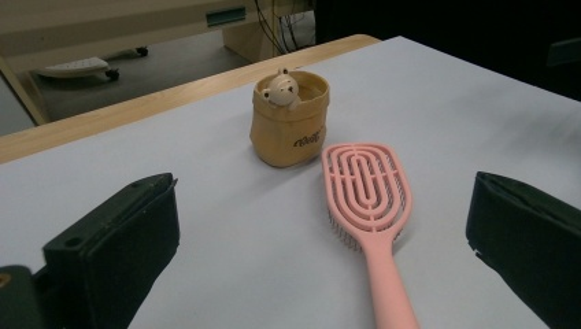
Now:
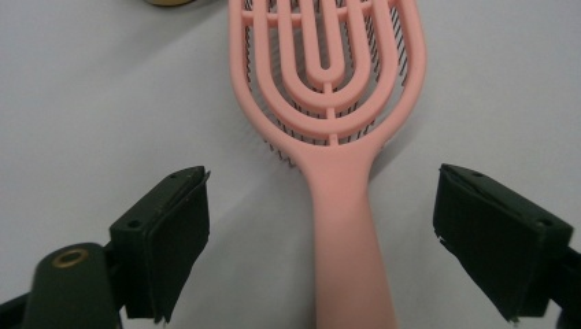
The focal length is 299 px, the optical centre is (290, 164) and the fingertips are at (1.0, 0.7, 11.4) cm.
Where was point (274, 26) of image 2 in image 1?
[343, 180]
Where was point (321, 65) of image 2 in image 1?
[366, 197]
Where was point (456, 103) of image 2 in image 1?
[432, 223]
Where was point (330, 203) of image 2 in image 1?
[375, 258]
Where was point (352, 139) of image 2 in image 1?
[382, 230]
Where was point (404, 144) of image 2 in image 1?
[408, 240]
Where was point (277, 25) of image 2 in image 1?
[345, 180]
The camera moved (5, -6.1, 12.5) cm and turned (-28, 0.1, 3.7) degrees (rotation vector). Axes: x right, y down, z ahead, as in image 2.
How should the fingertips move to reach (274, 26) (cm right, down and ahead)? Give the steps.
Same point in image 1: (343, 180)
Lens distortion: small
Without the rotation = (343, 180) rotated by (28, -0.1, -3.7) degrees = (344, 21)
Shift in x = 344 - 274 = 70 px
Pixels from centre = 344 - 290 = 54 px
Depth = (focal length * move right - pixels from centre * move ahead) / shift = (299 * 5 - 54 * 12.5) / 70 = (1495 - 675) / 70 = 820 / 70 = 11.7 cm
Right of the camera = (x - centre x) * depth / focal length = (274 - 290) * 11.7 / 299 = -0.6 cm
Down from the camera = (y - centre y) * depth / focal length = (26 - 164) * 11.7 / 299 = -5.4 cm
Offset = (right, down, depth) - fingertips = (-0.6, -5.4, 11.7) - (1.0, 0.7, 11.4) = (-1.6, -6.1, 0.3) cm
Between the fingers? no
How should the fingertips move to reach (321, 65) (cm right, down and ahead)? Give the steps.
Same point in image 1: (366, 197)
Lens distortion: small
Without the rotation = (366, 197) rotated by (28, -0.1, -3.7) degrees = (368, 40)
Shift in x = 368 - 321 = 47 px
Pixels from centre = 368 - 290 = 78 px
Depth = (focal length * move right - pixels from centre * move ahead) / shift = (299 * 5 - 78 * 12.5) / 47 = (1495 - 975) / 47 = 520 / 47 = 11.1 cm
Right of the camera = (x - centre x) * depth / focal length = (321 - 290) * 11.1 / 299 = 1.2 cm
Down from the camera = (y - centre y) * depth / focal length = (65 - 164) * 11.1 / 299 = -3.7 cm
Offset = (right, down, depth) - fingertips = (1.2, -3.7, 11.1) - (1.0, 0.7, 11.4) = (0.2, -4.4, -0.3) cm
Between the fingers? no
